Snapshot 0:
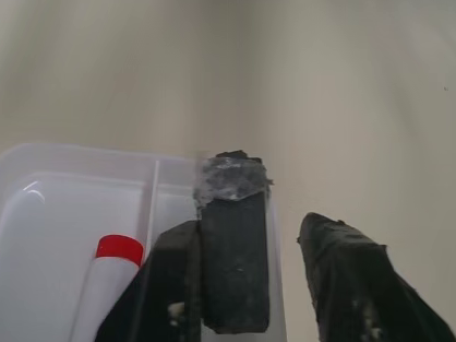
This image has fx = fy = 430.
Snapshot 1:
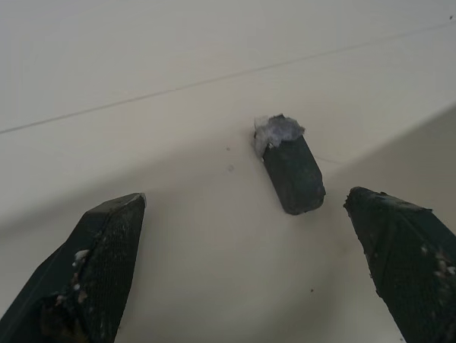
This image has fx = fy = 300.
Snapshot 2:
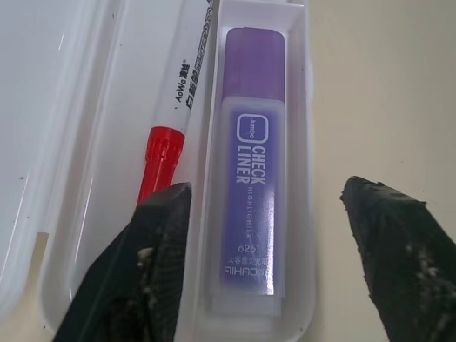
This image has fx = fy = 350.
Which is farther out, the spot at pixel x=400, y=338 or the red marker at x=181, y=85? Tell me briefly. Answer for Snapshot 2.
That would be the red marker at x=181, y=85.

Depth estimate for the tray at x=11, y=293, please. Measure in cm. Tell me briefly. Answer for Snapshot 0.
About 12.4 cm.

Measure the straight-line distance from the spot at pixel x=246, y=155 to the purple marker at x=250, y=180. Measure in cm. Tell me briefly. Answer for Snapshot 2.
Best guess: 1.0 cm.

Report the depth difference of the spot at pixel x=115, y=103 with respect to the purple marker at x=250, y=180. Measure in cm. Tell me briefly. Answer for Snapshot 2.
2.2 cm behind.

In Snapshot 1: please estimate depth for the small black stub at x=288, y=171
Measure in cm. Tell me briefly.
Looks like 11.4 cm.

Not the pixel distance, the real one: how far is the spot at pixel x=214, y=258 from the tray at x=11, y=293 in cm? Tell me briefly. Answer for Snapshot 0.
roughly 7.3 cm

